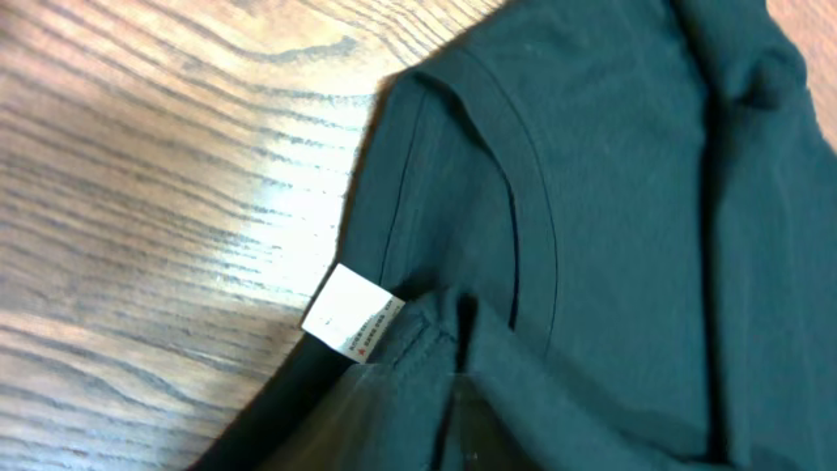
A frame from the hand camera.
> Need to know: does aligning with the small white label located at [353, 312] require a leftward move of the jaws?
Yep
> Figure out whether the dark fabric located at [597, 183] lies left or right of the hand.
Right
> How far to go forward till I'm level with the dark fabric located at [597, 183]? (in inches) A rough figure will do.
5 in
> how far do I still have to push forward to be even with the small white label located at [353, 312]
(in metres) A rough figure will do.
0.05 m
